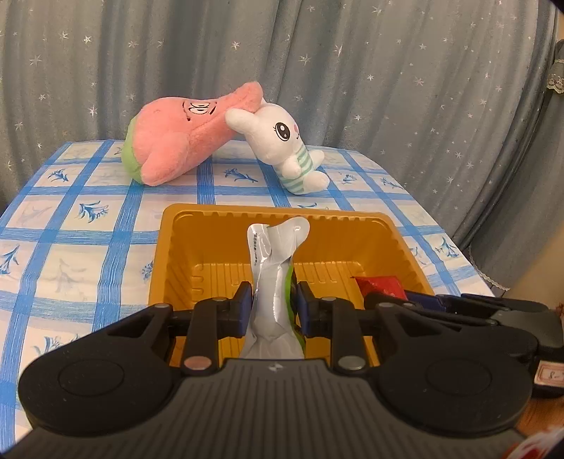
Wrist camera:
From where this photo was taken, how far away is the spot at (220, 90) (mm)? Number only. 507
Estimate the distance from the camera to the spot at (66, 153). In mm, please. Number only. 426
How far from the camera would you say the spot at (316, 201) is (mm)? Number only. 446
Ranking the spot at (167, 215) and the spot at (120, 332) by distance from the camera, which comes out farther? spot at (167, 215)
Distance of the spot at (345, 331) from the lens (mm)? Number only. 76
